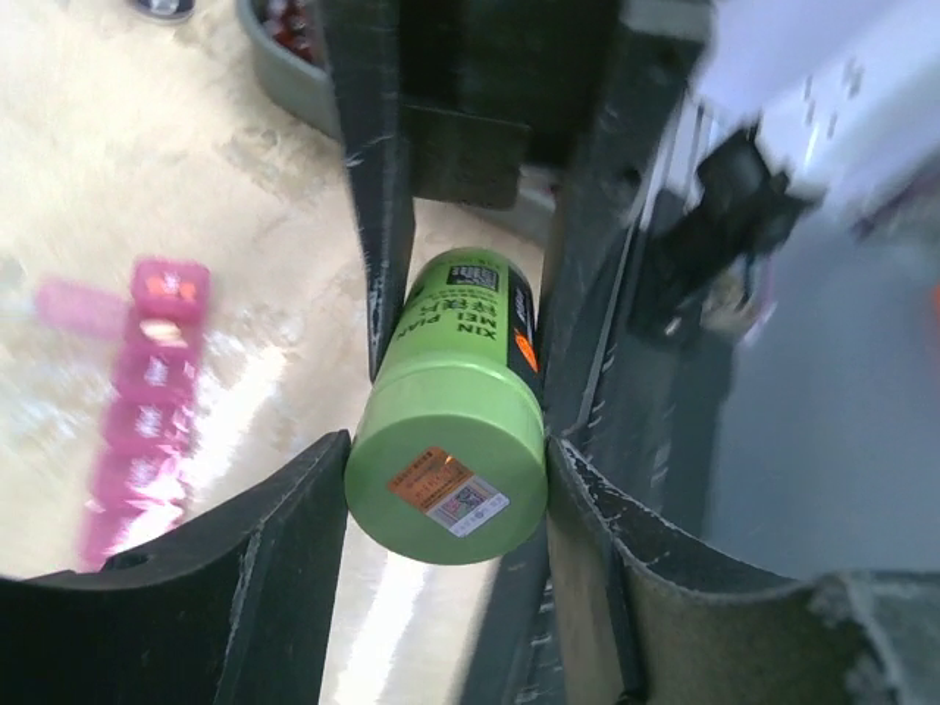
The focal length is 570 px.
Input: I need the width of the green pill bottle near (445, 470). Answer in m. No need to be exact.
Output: 0.04 metres
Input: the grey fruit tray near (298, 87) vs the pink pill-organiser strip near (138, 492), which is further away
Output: the grey fruit tray
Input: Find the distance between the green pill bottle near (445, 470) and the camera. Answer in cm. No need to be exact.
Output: 13 centimetres
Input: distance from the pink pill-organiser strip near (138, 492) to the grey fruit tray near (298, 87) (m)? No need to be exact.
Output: 0.29 metres
